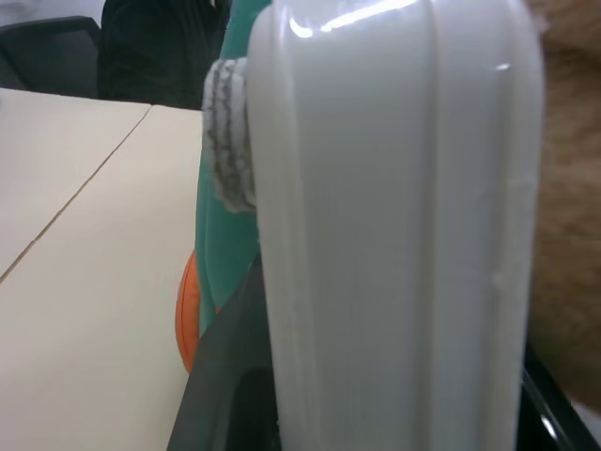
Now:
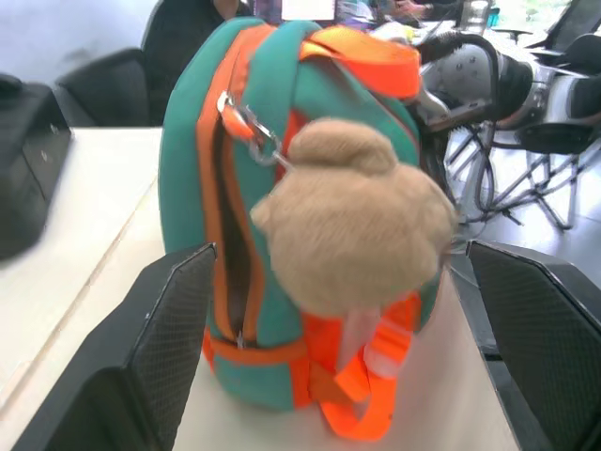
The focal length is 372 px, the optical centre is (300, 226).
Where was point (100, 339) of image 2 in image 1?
on the gripper
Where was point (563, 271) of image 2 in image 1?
on the gripper
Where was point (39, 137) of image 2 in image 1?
out of view
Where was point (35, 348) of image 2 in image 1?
out of view
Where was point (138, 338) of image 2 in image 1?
on the gripper
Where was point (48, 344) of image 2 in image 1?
out of view
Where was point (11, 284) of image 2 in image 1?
out of view
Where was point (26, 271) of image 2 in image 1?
out of view
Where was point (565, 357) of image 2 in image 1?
on the gripper
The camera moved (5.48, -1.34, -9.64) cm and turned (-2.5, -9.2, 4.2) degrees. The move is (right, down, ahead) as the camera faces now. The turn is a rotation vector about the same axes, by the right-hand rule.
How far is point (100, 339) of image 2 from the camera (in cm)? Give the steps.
In image 1: it moves with the camera, so can't triangulate
Depth ~ 6.0 cm
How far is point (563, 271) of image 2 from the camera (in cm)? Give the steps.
In image 1: it moves with the camera, so can't triangulate
Depth ~ 7.3 cm
